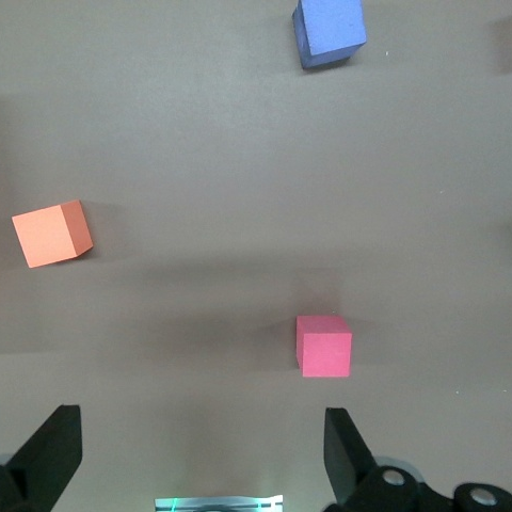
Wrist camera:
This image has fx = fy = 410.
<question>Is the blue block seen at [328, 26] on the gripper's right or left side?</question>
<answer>Right</answer>
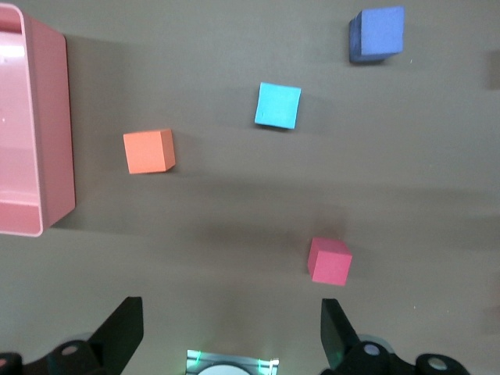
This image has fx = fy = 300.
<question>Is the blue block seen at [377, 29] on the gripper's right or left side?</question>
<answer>Right</answer>
